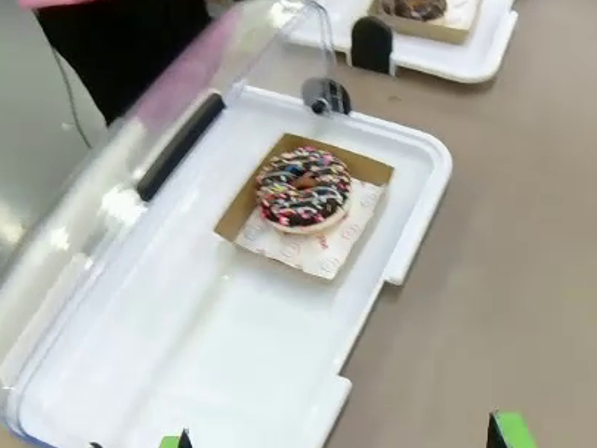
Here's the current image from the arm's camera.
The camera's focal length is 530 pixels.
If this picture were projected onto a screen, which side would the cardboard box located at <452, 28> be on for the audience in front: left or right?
Right
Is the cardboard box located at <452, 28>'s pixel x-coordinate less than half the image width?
No
